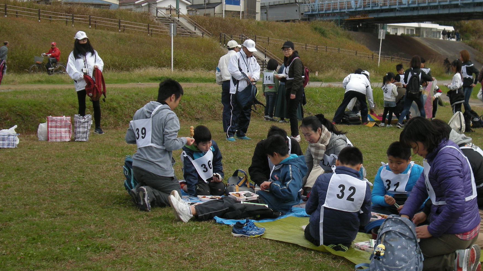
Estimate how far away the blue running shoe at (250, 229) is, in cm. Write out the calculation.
Edges: (232, 228), (265, 228)
Physical size across the view ≈ 32.2 cm
Apparent size = 265 − 232 = 33 px
Focal length ≈ 510 px
Distance from the camera = focal length × physical size / apparent size = 510 × 32.2 / 33 = 497.6 cm
